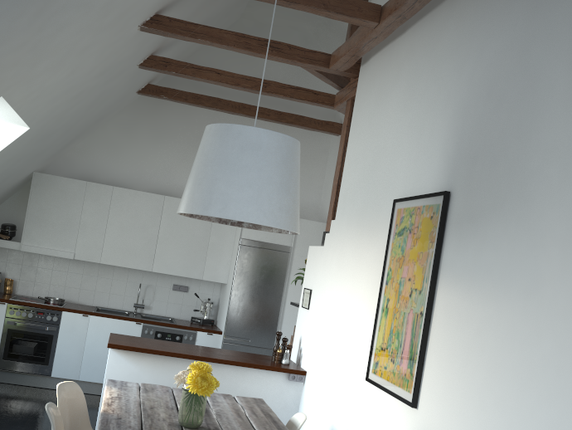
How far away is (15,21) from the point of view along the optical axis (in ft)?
13.2

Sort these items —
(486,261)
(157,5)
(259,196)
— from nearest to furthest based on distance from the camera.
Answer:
(486,261)
(259,196)
(157,5)

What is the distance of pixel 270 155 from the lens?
3899 millimetres

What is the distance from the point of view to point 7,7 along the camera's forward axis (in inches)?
149

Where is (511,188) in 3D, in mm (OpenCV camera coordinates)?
(1025, -122, 3375)

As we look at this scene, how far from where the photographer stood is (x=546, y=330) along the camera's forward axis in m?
2.88

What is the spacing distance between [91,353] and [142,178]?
223 centimetres

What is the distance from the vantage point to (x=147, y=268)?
8.55 metres

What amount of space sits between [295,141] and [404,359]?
137 centimetres

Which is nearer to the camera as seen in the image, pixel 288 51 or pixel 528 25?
pixel 528 25

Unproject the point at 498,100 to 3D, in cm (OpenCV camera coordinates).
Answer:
(105, -56, 366)

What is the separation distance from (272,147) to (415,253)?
1.07 m

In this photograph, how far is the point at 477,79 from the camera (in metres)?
3.96

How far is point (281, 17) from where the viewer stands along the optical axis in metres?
9.08

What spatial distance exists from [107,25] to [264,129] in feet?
6.86

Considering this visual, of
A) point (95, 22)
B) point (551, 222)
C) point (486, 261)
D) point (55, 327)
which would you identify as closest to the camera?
point (551, 222)

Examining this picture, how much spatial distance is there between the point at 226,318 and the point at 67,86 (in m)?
3.43

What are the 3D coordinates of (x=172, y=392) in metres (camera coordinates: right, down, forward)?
(-0.79, 1.22, 5.01)

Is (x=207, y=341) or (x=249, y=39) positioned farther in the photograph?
(x=207, y=341)

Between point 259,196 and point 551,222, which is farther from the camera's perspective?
point 259,196

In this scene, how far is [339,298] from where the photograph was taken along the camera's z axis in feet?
18.6

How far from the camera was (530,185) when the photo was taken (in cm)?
321

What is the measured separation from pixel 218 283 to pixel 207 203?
17.8 ft
